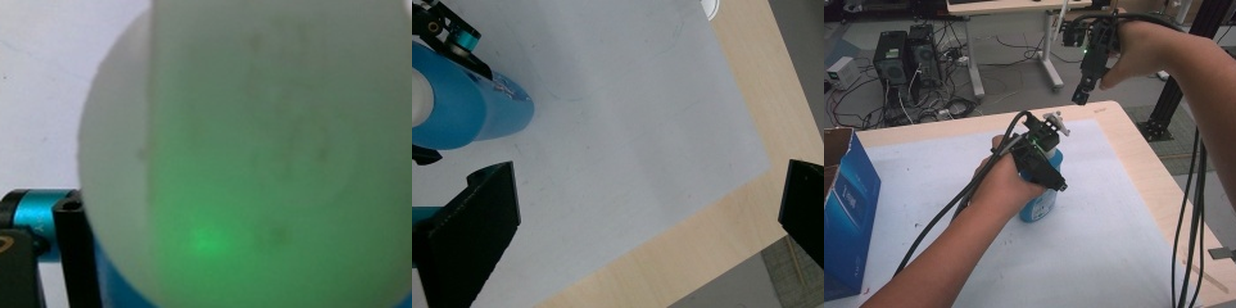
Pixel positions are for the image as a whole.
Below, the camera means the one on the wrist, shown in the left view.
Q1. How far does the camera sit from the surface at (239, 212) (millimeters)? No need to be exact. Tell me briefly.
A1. 60 mm from the camera.

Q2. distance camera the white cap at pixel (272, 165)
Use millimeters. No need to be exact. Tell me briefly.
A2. Estimated at 61 mm.

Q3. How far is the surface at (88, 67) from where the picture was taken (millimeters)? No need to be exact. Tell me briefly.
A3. 247 mm.

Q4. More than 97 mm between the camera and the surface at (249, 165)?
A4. no

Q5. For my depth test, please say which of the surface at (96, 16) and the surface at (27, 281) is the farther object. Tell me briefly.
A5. It would be the surface at (96, 16).

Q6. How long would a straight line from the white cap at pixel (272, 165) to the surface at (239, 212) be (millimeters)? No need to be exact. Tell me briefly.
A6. Roughly 9 mm in a straight line.

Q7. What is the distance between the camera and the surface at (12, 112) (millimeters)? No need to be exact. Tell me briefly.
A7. Around 242 mm.

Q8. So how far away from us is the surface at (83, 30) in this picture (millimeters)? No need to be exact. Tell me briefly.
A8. It's 254 mm away.

